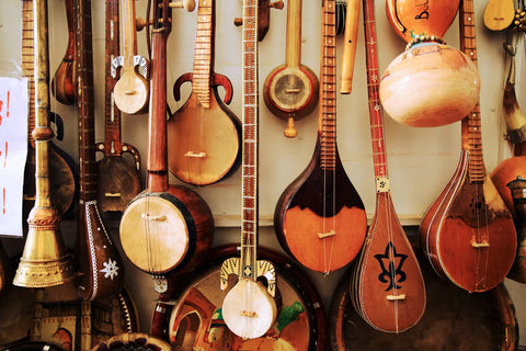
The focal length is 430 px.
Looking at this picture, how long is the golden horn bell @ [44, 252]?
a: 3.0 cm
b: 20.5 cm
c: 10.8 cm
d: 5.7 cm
b

